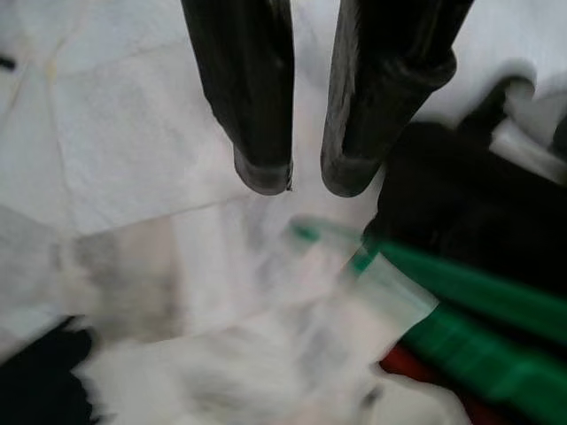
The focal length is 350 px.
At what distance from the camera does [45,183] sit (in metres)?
0.726

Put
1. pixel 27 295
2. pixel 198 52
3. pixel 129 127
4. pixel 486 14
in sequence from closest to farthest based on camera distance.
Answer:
pixel 198 52 < pixel 486 14 < pixel 129 127 < pixel 27 295

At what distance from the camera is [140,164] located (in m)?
0.702

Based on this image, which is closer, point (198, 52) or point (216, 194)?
point (198, 52)

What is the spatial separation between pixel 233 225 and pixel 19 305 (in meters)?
0.589

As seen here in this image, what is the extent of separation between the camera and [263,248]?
748mm

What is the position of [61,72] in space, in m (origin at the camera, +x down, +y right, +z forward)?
(-0.272, -0.415, 0.656)

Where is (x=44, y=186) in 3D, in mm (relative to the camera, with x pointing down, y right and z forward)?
(-65, -496, 728)

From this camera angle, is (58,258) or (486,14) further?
(58,258)

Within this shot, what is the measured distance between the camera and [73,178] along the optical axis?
0.719m

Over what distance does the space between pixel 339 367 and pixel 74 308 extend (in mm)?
654

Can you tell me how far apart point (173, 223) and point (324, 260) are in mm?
328

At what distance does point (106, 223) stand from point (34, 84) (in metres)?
0.294

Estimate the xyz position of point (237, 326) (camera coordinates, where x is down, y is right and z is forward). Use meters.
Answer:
(0.254, -0.107, 0.824)

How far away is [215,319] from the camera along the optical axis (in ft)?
2.692

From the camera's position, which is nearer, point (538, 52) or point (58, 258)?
point (538, 52)

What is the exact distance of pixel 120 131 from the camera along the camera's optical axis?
0.684 metres

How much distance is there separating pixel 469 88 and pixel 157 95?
22.14 inches

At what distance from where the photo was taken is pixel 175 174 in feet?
2.310

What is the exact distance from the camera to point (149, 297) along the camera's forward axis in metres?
0.812

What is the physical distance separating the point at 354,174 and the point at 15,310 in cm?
105.3

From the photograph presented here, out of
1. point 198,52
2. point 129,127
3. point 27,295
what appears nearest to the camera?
point 198,52

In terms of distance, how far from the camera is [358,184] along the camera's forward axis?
0.325ft
